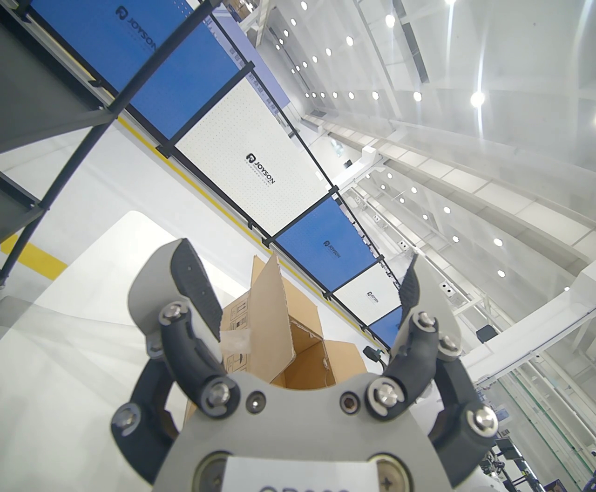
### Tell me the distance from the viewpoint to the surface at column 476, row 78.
That's 178.0 in.

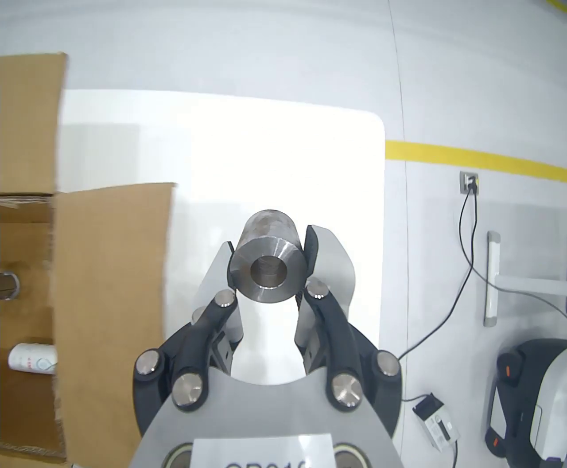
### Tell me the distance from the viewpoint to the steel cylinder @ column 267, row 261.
That's 4.4 in.

